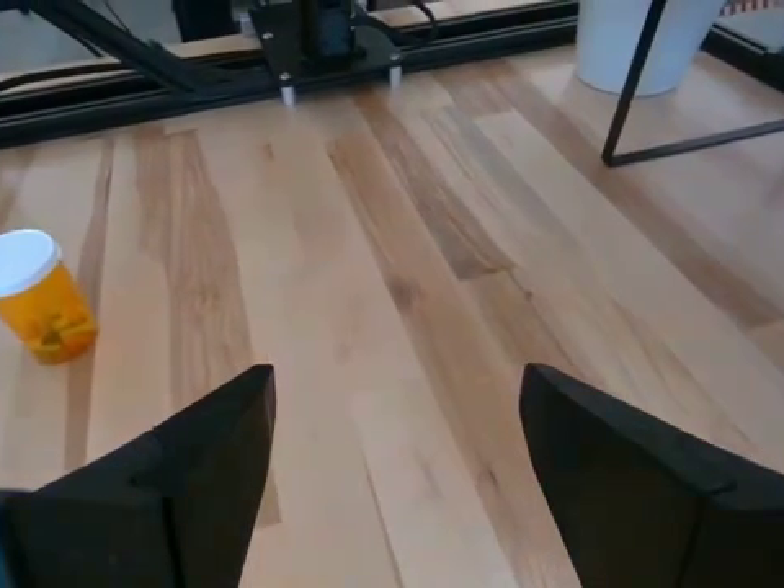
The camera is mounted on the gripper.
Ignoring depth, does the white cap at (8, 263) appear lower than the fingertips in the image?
No
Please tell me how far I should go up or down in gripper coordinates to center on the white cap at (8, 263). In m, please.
Down by 0.022m
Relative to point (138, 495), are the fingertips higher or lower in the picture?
Higher
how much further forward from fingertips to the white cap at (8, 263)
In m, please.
0.159m
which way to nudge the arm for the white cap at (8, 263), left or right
Left
